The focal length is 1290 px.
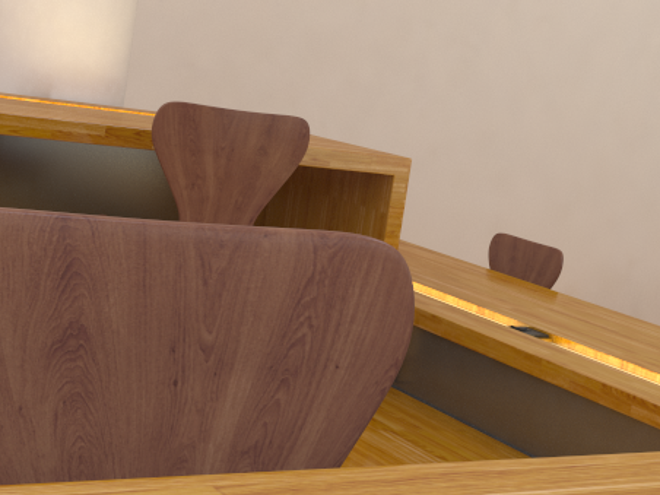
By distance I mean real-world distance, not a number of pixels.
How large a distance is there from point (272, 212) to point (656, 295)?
4.27 meters

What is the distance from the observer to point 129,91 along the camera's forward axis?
5.66 meters

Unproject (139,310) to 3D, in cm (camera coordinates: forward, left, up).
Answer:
(87, 13, -4)

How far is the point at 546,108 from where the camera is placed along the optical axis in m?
6.91

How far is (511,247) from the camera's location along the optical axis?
4614mm

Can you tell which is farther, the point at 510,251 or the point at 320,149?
the point at 510,251

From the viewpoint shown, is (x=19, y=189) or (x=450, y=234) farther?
(x=450, y=234)

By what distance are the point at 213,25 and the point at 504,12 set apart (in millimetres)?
1671

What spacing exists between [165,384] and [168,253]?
0.09 m

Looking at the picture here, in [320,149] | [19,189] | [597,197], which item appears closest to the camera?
[320,149]

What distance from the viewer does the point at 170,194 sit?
3.87 m

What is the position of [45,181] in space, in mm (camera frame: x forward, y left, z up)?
(3664, 796, 186)

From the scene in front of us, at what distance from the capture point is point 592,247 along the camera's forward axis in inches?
287

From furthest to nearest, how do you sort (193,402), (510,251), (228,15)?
1. (228,15)
2. (510,251)
3. (193,402)

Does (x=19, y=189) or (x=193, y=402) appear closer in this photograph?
(x=193, y=402)

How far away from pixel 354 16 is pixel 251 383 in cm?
540

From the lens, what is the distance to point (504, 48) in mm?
6687

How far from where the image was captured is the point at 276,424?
0.92 metres

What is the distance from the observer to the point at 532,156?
6.92 meters

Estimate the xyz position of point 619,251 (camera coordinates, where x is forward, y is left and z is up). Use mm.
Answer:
(7401, -1666, -25)

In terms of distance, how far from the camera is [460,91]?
6.59m

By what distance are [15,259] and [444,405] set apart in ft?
8.40

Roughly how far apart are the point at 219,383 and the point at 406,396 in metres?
2.53
